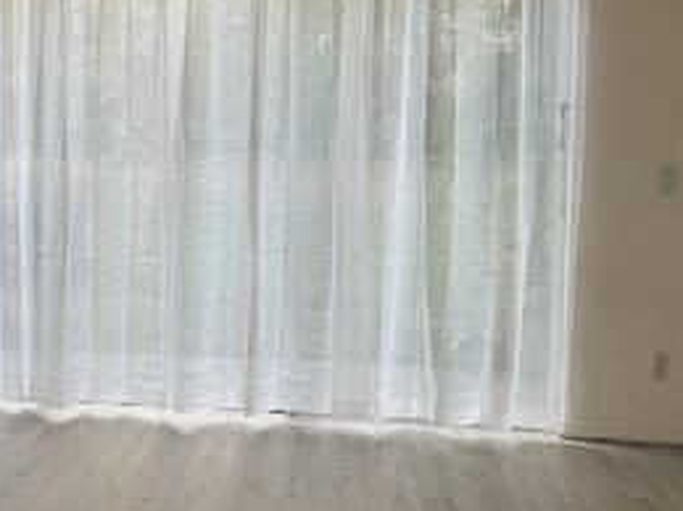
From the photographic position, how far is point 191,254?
487cm

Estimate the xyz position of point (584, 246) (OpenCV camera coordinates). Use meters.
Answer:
(0.95, -0.04, 4.88)

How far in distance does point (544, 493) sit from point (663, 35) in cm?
187

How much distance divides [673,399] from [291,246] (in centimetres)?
165

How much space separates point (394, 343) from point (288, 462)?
75 cm

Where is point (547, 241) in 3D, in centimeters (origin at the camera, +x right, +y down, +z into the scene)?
(81, -6, 486)

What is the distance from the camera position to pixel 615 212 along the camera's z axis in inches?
192

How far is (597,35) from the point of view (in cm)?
480

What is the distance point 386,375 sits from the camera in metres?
4.94

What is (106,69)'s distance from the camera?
15.7 ft

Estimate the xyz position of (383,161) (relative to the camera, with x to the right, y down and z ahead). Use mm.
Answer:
(163, -386, 4814)

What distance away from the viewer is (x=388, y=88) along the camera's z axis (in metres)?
4.78

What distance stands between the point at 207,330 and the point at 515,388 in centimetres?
129

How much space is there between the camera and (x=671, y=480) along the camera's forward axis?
14.8ft

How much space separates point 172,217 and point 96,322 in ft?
1.88

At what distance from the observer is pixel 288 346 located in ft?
16.2

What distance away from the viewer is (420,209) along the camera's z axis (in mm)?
4820

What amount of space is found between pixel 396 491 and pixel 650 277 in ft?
4.76
